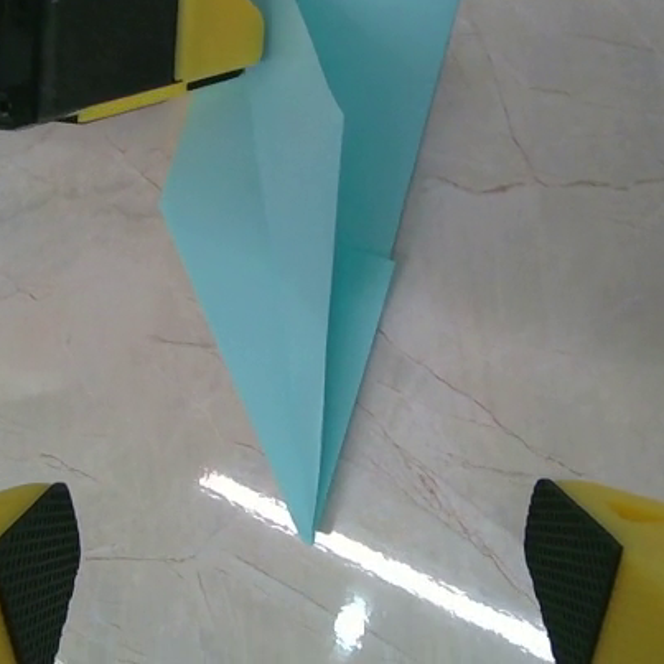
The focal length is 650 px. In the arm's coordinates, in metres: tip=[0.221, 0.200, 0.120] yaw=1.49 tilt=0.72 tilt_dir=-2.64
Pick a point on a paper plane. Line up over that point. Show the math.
Paper plane: pixel (299, 236)
Going straight down, the gripper lands at: (466, 429)
Offset right in the picture ≈ -0.048 m
Offset up in the picture ≈ 0.061 m
Picture right, in the arm's axes = (cos(yaw), sin(yaw)) = (cos(1.49), sin(1.49)) = (0.081, 0.997)
Picture up, in the arm's axes = (-sin(yaw), cos(yaw)) = (-0.997, 0.081)
Move = offset right * picture right + offset up * picture up = -0.048 * (0.081, 0.997) + 0.061 * (-0.997, 0.081) = (-0.065, -0.043) m
Target = tip + move = (0.221, 0.200) + (-0.065, -0.043) = (0.156, 0.157) m
Length of the move = sqrt((-0.065)^2 + (-0.043)^2) = 0.078 m
Lined up before moving (within 0.02 m)? 0.078 >= 0.02, so no
